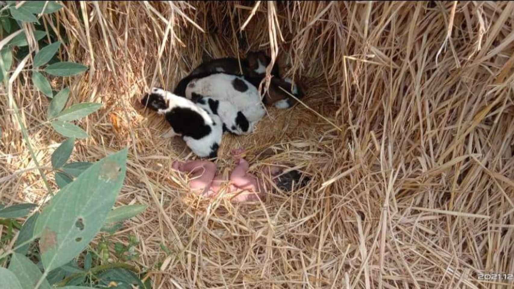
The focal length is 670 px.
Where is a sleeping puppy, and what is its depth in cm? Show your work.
Location: (187, 121)
Edge pixels: (151, 92), (219, 147)
Apparent size = sqrt((219 - 151)^2 + (147 - 92)^2) = 87 px
Physical size: about 23.4 cm
Distance from the camera = focal length * physical size / apparent size = 670 * 23.4 / 87 = 180.2 cm
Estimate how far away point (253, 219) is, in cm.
161.1
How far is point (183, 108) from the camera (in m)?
1.802
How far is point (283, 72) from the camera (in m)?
1.970
